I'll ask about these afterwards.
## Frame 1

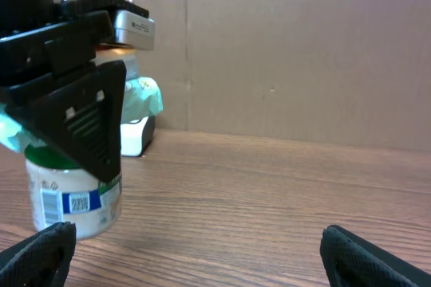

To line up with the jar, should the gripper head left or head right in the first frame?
Left.
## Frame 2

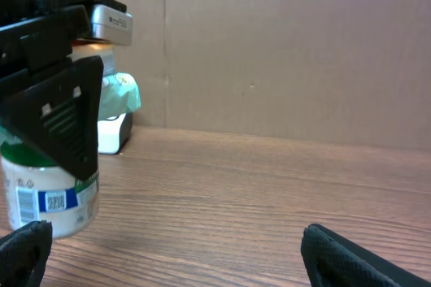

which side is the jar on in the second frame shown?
Left.
